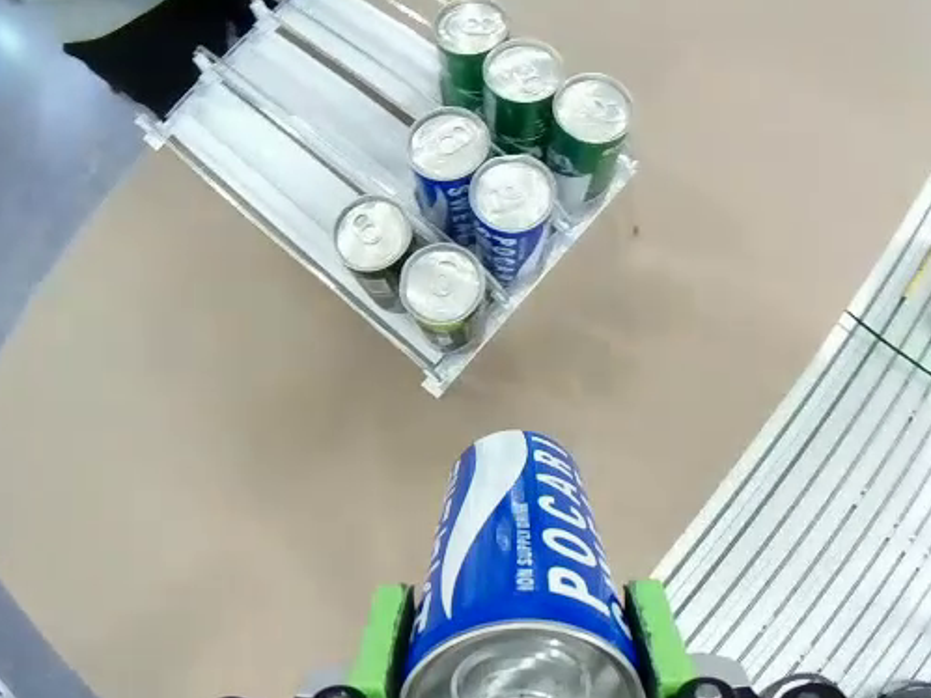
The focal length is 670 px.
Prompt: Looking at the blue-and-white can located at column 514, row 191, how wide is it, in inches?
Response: My estimate is 1.8 in.

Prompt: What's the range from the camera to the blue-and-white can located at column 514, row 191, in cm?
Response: About 39.4 cm.

